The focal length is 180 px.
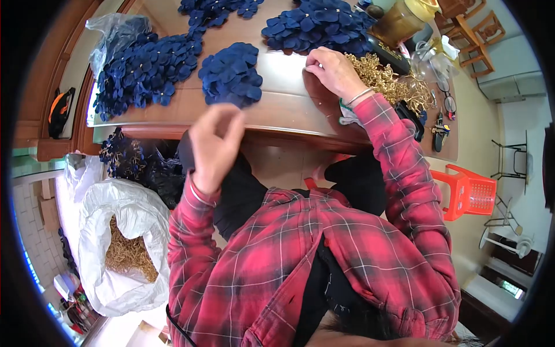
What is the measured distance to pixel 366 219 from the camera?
23.9 centimetres

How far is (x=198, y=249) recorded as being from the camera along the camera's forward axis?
28.2cm

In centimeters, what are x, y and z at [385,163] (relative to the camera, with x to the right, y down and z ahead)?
(18.5, -0.8, 29.1)

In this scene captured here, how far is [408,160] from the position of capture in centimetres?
25.0

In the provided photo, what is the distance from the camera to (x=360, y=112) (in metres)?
0.276

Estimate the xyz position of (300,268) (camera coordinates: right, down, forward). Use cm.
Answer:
(1.6, 10.2, 16.1)

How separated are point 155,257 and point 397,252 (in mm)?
676

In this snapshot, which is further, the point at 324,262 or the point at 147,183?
the point at 147,183

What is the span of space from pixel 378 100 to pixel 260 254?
29.7cm

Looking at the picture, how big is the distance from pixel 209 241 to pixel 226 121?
0.790ft

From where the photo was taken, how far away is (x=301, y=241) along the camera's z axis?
0.694ft

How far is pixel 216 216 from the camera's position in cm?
42.7

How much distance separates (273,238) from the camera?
0.227 m

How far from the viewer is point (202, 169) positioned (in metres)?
0.237

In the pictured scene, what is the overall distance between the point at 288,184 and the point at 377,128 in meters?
0.631

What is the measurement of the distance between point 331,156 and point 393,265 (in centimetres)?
73.9

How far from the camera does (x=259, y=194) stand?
17.66 inches

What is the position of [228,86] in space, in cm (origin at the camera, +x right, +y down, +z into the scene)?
(-10.1, -14.6, 28.5)

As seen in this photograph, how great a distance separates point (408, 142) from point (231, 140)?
0.282m
